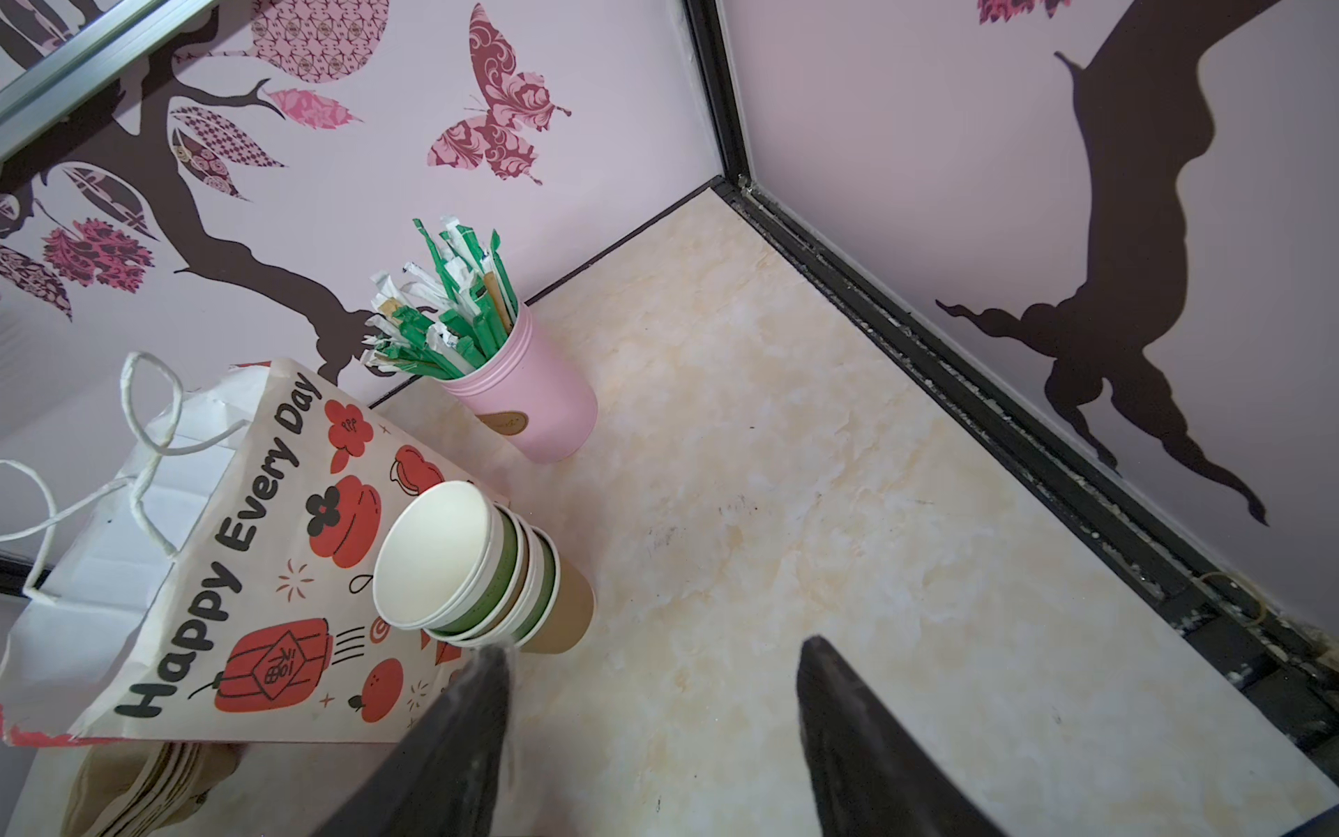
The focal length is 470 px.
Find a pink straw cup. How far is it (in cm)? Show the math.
Pixel: (527, 393)
Edge pixels: (493, 430), (565, 361)
Size in the image = √((565 - 493)² + (430 - 361)²) = 100 px
True size ≈ 9.5 cm
Depth = focal length × true size / size in the image = 470 × 9.5 / 100 = 44.6 cm
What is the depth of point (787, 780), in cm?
31.1
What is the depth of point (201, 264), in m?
0.568
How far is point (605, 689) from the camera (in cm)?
38.2
